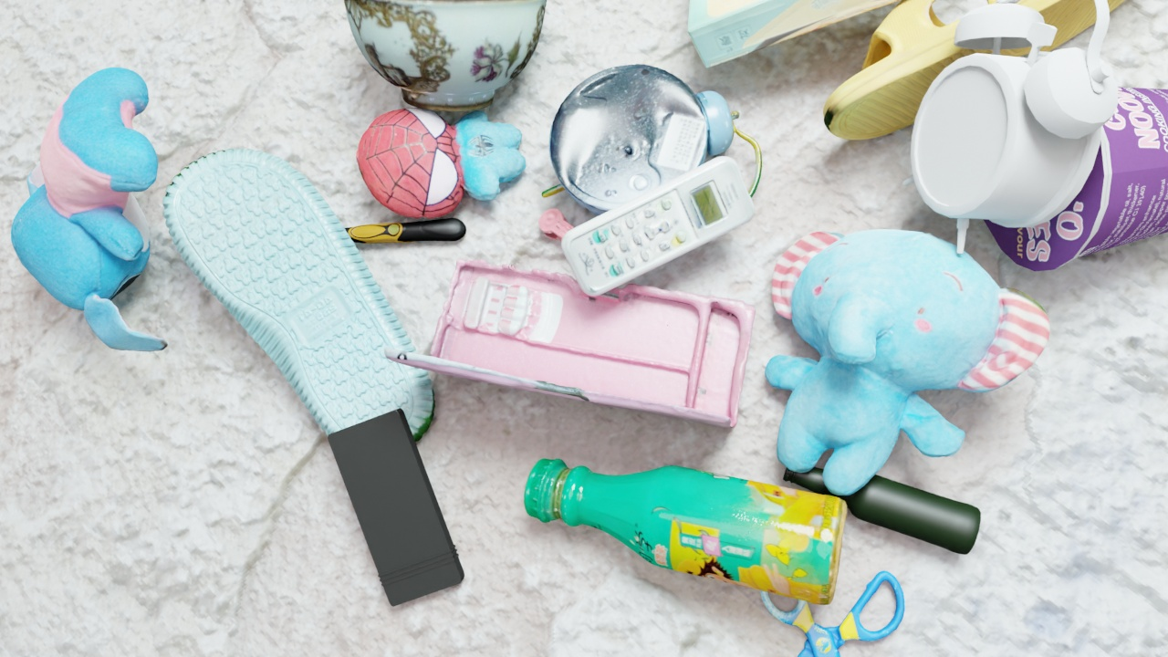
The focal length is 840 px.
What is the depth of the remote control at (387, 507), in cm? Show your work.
Opposite edges: (364, 421), (429, 594)
True span across the view ≈ 13.4 cm
Span in the image = sqrt((429 - 364)^2 + (594 - 421)^2) = 185 px
Depth = focal length * true span / span in the image = 840 * 13.4 / 185 = 60.8 cm
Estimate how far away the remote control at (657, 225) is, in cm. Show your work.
Opposite edges: (572, 270), (744, 182)
True span across the view ≈ 13.5 cm
Span in the image = sqrt((744 - 572)^2 + (270 - 182)^2) = 193 px
Depth = focal length * true span / span in the image = 840 * 13.5 / 193 = 58.8 cm
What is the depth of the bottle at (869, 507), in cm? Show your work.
Opposite edges: (786, 470), (978, 533)
True span across the view ≈ 13.4 cm
Span in the image = sqrt((978 - 786)^2 + (533 - 470)^2) = 202 px
Depth = focal length * true span / span in the image = 840 * 13.4 / 202 = 55.7 cm
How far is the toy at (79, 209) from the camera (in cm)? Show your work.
Opposite edges: (100, 69), (114, 349)
True span across the view ≈ 22.0 cm
Span in the image = sqrt((114 - 100)^2 + (349 - 69)^2) = 280 px
Depth = focal length * true span / span in the image = 840 * 22.0 / 280 = 66.0 cm
